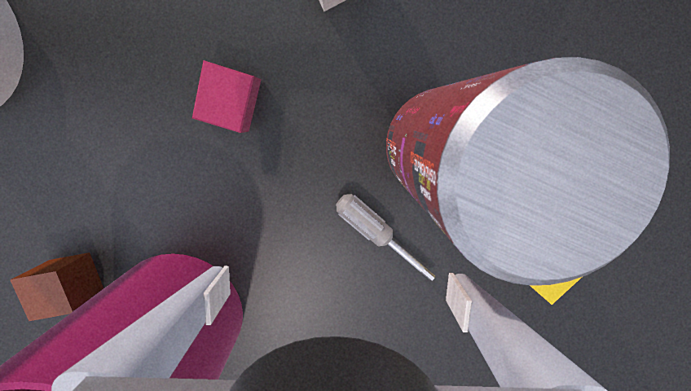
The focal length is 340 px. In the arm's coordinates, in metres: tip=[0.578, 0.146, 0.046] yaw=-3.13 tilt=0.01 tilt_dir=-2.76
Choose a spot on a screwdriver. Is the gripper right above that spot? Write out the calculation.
Screwdriver: at (374, 228)
Where the gripper would land: (339, 233)
Offset right in the image: about 0.021 m
Offset up in the image: about 0.010 m
Image right, in the arm's axes = (cos(yaw), sin(yaw)) = (cos(-3.13), sin(-3.13)) = (-1.000, -0.012)
Image up, in the arm's axes = (-sin(yaw), cos(yaw)) = (0.012, -1.000)
Move = offset right * image right + offset up * image up = 0.021 * (-1.000, -0.012) + 0.010 * (0.012, -1.000) = (-0.021, -0.010) m
New position = tip + move = (0.578, 0.146) + (-0.021, -0.010) = (0.557, 0.136) m
Distance to move = sqrt((-0.021)^2 + (-0.010)^2) = 0.023 m
Lined up (within 0.02 m)? 0.023 >= 0.02, so no
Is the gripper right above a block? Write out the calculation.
Block: at (226, 98)
Where the gripper would land: (339, 233)
Offset right in the image: about -0.065 m
Offset up in the image: about 0.083 m
Image right, in the arm's axes = (cos(yaw), sin(yaw)) = (cos(-3.13), sin(-3.13)) = (-1.000, -0.012)
Image up, in the arm's axes = (-sin(yaw), cos(yaw)) = (0.012, -1.000)
Move = offset right * image right + offset up * image up = -0.065 * (-1.000, -0.012) + 0.083 * (0.012, -1.000) = (0.066, -0.082) m
New position = tip + move = (0.578, 0.146) + (0.066, -0.082) = (0.644, 0.064) m
Distance to move = sqrt(0.066^2 + (-0.082)^2) = 0.105 m
Lined up (within 0.02 m)? 0.105 >= 0.02, so no
